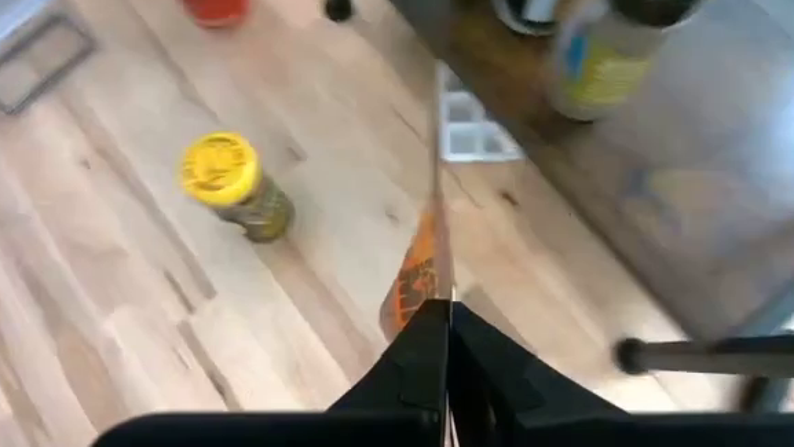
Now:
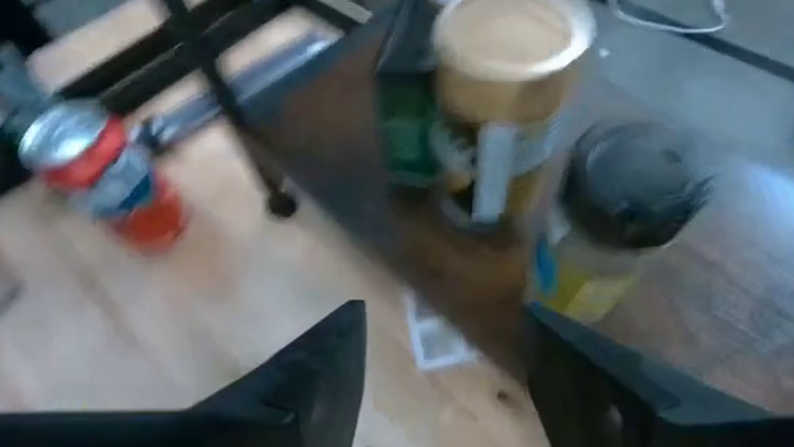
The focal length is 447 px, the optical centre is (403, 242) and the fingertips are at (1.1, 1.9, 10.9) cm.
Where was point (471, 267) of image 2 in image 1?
[510, 64]
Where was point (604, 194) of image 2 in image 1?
out of view
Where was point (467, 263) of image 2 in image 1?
[507, 60]
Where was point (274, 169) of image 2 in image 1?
out of view
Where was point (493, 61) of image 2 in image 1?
out of view
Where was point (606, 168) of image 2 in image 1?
out of view
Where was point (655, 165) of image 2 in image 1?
out of view
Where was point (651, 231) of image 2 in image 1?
[665, 9]
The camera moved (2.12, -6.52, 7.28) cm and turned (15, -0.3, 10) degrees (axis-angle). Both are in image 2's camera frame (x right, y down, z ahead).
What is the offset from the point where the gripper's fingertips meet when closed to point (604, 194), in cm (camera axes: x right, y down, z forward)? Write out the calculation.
Match in image 1: out of view, so can't triangulate
Depth ≈ 14.0 cm
Right of the camera = (x - centre x) × depth / focal length = (604 - 403) × 14.0 / 447 = 6.3 cm
Down from the camera = (y - centre y) × depth / focal length = (194 - 242) × 14.0 / 447 = -1.5 cm
Offset = (right, down, depth) - fingertips = (6.3, -1.5, 14.0) - (1.1, 1.9, 10.9) = (5.2, -3.4, 3.1) cm
Between the fingers? no
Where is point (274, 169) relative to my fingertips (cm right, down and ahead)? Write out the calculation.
Match in image 1: out of view, so can't triangulate
Depth ≈ 30.1 cm
Right of the camera = (x - centre x) × depth / focal length = (274 - 403) × 30.1 / 447 = -8.7 cm
Down from the camera = (y - centre y) × depth / focal length = (169 - 242) × 30.1 / 447 = -4.9 cm
Offset = (right, down, depth) - fingertips = (-8.7, -4.9, 30.1) - (1.1, 1.9, 10.9) = (-9.8, -6.8, 19.2) cm
Between the fingers? no
